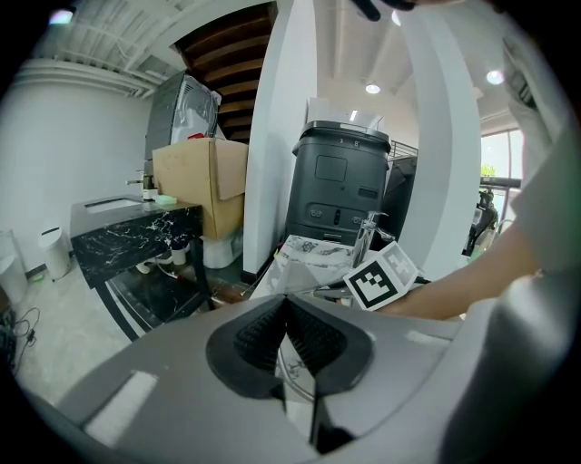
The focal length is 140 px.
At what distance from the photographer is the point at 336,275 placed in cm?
37.5

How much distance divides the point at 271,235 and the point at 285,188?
415 mm

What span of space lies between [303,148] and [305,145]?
1.9 cm

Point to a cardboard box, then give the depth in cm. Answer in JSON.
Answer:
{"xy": [201, 173], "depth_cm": 50.5}

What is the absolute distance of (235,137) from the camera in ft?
7.234

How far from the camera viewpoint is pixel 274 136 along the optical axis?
0.707 m

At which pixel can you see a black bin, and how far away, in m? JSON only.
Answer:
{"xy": [340, 186], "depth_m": 0.682}

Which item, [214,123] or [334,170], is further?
[214,123]

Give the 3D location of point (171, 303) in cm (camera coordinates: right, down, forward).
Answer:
(-62.6, 39.7, 55.3)

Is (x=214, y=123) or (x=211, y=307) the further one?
(x=214, y=123)

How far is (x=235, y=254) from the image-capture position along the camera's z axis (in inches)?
44.62

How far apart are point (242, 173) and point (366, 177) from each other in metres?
0.659

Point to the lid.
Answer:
(297, 380)

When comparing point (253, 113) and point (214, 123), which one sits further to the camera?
point (214, 123)

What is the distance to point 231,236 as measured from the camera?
1.074 meters

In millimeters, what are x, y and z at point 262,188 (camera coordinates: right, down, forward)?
(-134, -223, 722)

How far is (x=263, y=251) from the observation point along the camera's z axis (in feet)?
2.985

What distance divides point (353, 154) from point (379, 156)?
155mm

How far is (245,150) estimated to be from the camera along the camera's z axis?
64.9cm

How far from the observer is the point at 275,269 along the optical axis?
273 mm
